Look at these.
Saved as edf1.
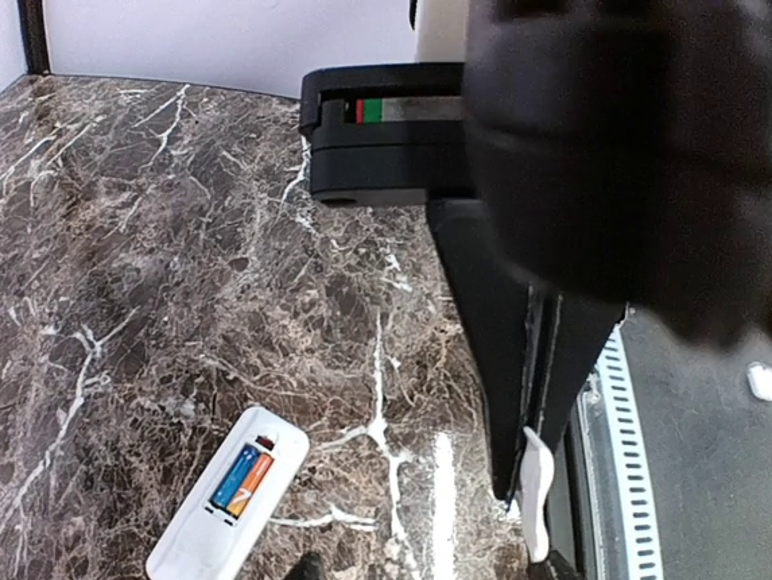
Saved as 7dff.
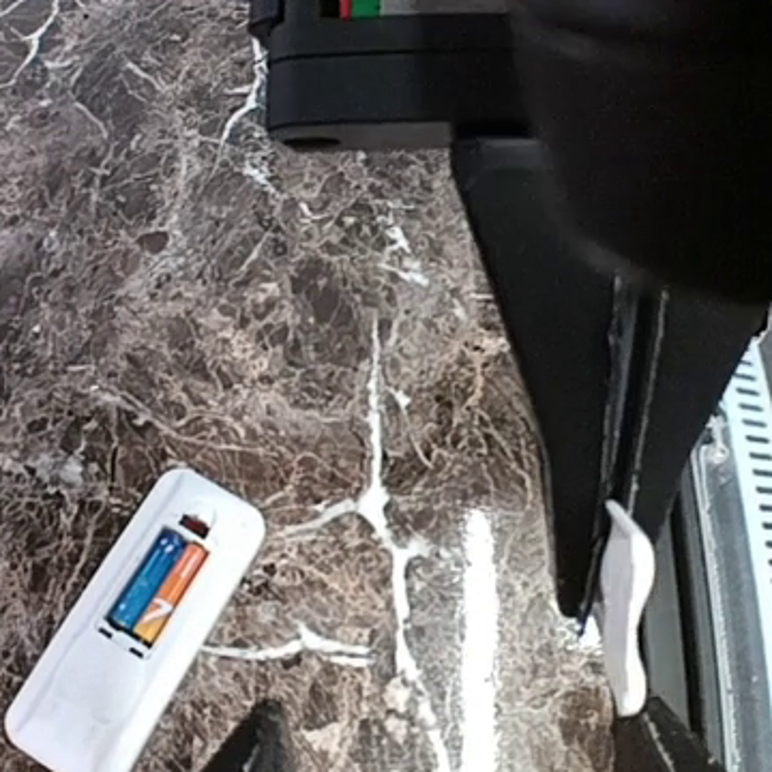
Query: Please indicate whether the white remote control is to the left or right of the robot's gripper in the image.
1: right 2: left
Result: 2
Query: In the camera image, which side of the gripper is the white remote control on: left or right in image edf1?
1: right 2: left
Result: 2
